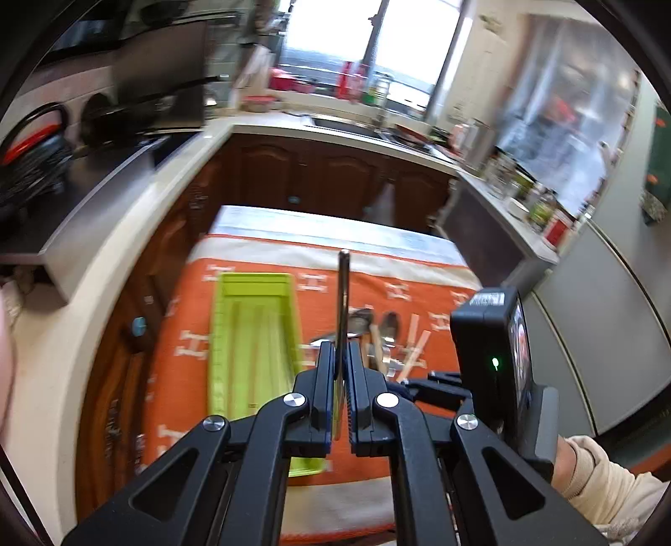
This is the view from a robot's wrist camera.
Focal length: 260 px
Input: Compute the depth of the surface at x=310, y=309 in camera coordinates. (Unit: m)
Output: 0.435
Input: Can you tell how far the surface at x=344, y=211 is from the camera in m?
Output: 1.233
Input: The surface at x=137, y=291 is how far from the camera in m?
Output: 0.384
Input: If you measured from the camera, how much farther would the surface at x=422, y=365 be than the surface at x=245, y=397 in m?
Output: 0.100
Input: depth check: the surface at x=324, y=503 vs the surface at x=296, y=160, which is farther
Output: surface at x=296, y=160
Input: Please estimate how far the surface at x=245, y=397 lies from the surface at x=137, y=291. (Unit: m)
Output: 0.298
